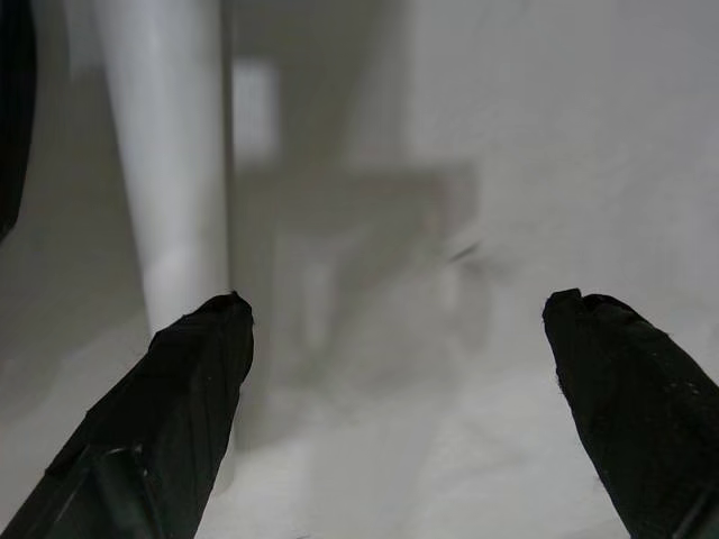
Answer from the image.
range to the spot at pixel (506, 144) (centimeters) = 18
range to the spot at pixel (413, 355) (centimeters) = 23
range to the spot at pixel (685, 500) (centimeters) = 7
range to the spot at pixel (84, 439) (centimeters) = 6
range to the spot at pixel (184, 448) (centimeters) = 7
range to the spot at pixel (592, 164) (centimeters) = 18
